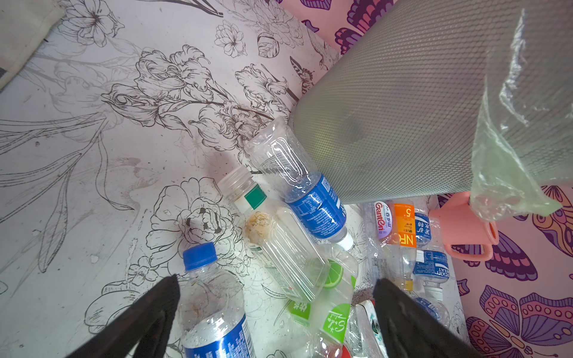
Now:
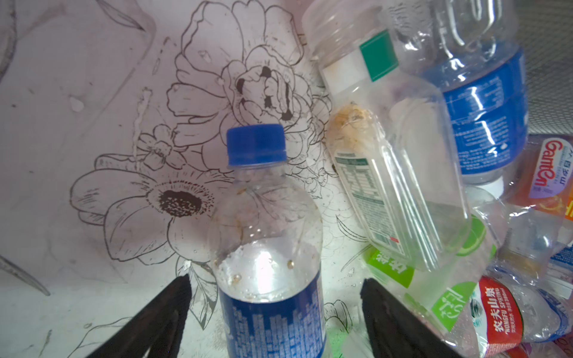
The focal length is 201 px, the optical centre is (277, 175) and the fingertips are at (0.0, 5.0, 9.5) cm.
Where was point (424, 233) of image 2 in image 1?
[299, 278]
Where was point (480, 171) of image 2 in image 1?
[331, 234]
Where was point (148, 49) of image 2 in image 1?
[136, 217]
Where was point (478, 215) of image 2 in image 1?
[335, 260]
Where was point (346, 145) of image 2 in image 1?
[250, 241]
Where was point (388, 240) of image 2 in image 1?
[289, 289]
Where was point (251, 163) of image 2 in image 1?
[197, 267]
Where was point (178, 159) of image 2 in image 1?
[153, 274]
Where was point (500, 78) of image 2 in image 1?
[315, 192]
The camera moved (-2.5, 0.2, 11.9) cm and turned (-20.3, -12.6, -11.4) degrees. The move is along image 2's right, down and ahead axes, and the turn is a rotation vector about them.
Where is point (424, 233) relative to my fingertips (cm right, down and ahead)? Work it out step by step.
In image 1: (299, 278)
Lens distortion: small
With the camera's turn undone = (299, 278) rotated by (20.3, 12.6, 11.4) degrees = (328, 208)
Shift in x = 328 - 424 = -96 px
Pixels from centre = 328 - 277 = 51 px
Depth = (focal length × move right - pixels from centre × move ahead) / shift = (201 × (-2.5) - 51 × 11.9) / (-96) = (-502.5 - 606.9) / (-96) = -1109.4 / (-96) = 11.6 cm
Right of the camera ≈ 8.5 cm
Down from the camera ≈ 3.1 cm
From the fingertips = (right, down, depth) - fingertips = (8.5, 3.1, 11.6) - (0.0, 5.0, 9.5) = (8.5, -1.9, 2.1) cm
If I closed now, would that point be between the fingertips? no
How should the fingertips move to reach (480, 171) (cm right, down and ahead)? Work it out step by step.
In image 1: (331, 234)
Lens distortion: small
With the camera's turn undone = (331, 234) rotated by (20.3, 12.6, 11.4) degrees = (372, 177)
Shift in x = 372 - 480 = -108 px
Pixels from centre = 372 - 277 = 95 px
Depth = (focal length × move right - pixels from centre × move ahead) / shift = (201 × (-2.5) - 95 × 11.9) / (-108) = (-502.5 - 1130.5) / (-108) = -1633 / (-108) = 15.1 cm
Right of the camera = (x - centre x) × depth / focal length = (480 - 277) × 15.1 / 201 = 15.3 cm
Down from the camera = (y - centre y) × depth / focal length = (171 - 175) × 15.1 / 201 = -0.3 cm
From the fingertips = (right, down, depth) - fingertips = (15.3, -0.3, 15.1) - (0.0, 5.0, 9.5) = (15.3, -5.3, 5.6) cm
If I closed now, would that point be between the fingertips? no
